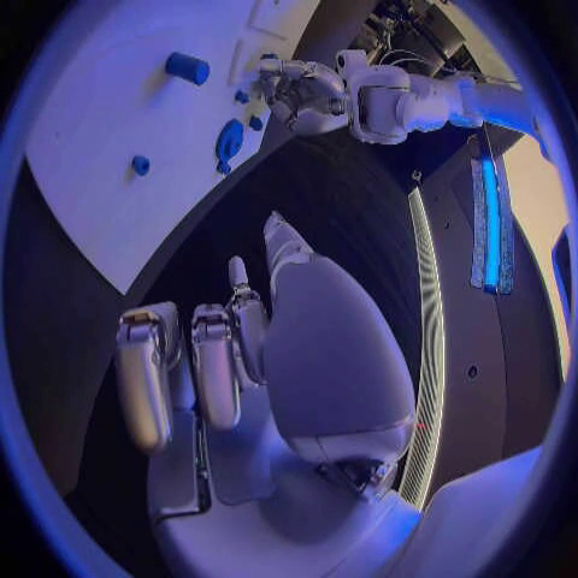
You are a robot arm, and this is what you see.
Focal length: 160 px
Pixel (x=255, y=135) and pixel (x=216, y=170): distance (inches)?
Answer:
5.1 in.
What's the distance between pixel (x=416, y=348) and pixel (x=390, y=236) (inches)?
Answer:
32.4 in.
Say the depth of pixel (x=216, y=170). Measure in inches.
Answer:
9.7 in.
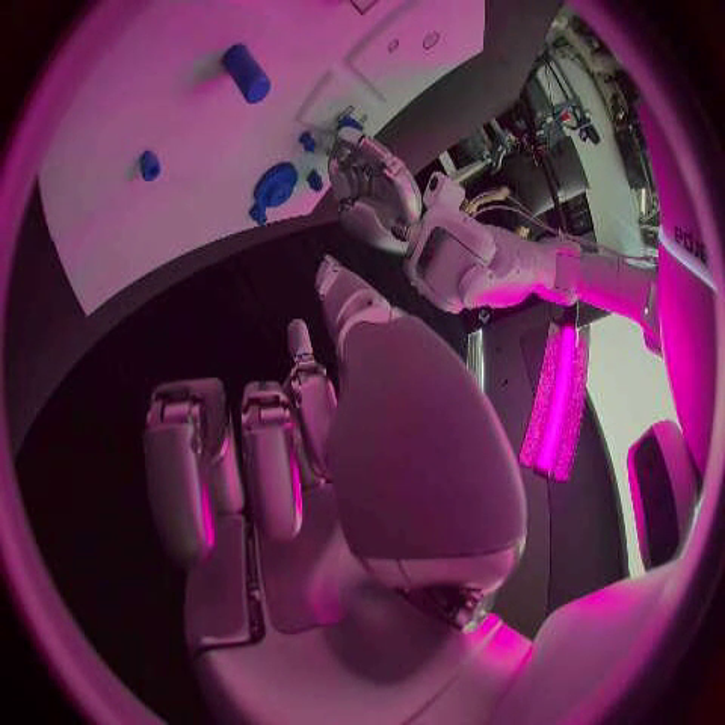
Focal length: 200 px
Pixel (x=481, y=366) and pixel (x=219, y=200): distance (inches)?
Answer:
98.8 in.
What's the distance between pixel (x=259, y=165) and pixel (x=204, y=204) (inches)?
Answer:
2.6 in.
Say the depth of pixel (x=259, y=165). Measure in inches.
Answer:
6.5 in.
